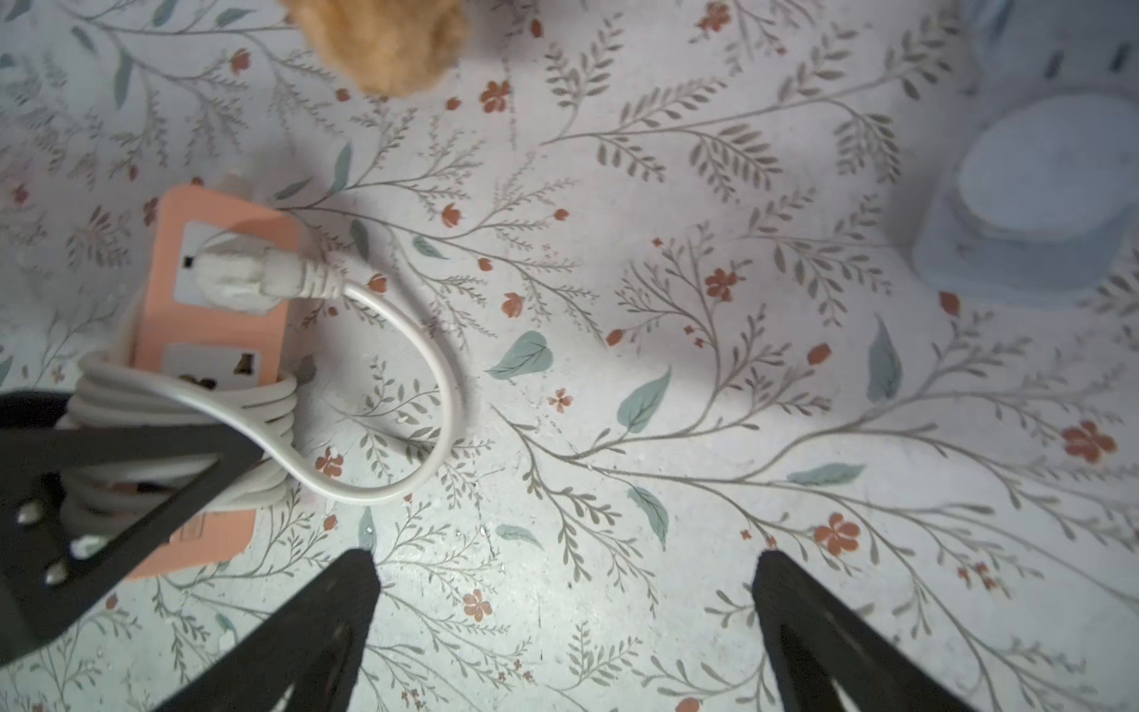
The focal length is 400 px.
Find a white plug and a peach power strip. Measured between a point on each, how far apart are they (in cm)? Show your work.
White plug: at (247, 275), depth ≈ 17.9 cm
Peach power strip: at (219, 347), depth ≈ 18.5 cm
Offset in the image plane ≈ 3.5 cm
Depth offset = 18.5 - 17.9 = 0.6 cm
Total distance = √(offset in the image plane² + depth offset²) = √(3.5² + 0.6²) = 3.6 cm
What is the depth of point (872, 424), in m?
0.163
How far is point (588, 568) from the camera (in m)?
0.186
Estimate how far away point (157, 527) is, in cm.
15.4
